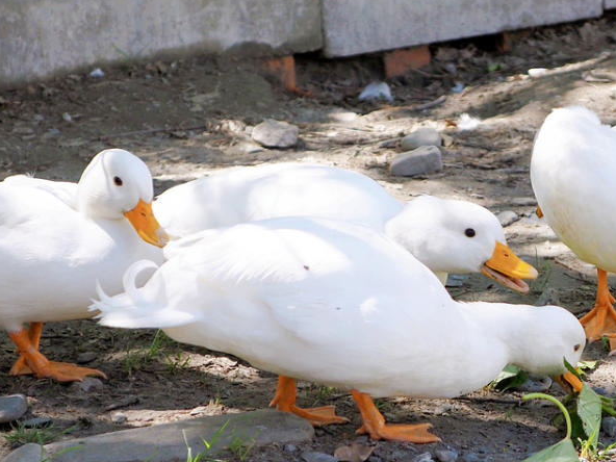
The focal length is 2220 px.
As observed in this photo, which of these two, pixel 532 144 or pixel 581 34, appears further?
pixel 581 34

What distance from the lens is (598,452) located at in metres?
6.14

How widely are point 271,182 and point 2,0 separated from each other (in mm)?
4693

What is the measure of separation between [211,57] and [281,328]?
7.42 metres

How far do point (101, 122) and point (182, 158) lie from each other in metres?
0.91

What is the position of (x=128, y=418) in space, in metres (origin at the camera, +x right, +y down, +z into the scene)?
(-0.53, 0.56, 6.64)

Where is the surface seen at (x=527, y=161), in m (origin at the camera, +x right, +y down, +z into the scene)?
(1.09, -0.35, 11.04)

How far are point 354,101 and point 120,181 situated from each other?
6.81 metres

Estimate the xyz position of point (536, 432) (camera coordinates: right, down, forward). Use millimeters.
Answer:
(671, 592, 6509)

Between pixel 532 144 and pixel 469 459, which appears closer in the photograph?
pixel 469 459

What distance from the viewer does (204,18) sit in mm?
13039

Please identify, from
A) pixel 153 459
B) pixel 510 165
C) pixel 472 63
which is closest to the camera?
pixel 153 459

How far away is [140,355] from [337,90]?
657 centimetres

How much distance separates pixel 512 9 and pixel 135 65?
10.4ft

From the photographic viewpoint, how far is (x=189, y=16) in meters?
12.9

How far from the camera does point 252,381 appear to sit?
7.23 metres

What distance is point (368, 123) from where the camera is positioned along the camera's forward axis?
493 inches

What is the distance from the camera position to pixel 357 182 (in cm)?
758

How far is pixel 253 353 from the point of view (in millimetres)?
6025

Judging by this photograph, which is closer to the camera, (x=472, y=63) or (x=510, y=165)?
(x=510, y=165)

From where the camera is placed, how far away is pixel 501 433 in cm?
651

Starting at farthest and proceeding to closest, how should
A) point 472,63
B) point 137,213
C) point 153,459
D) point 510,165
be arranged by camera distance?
point 472,63
point 510,165
point 137,213
point 153,459

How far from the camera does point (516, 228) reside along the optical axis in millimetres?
9479
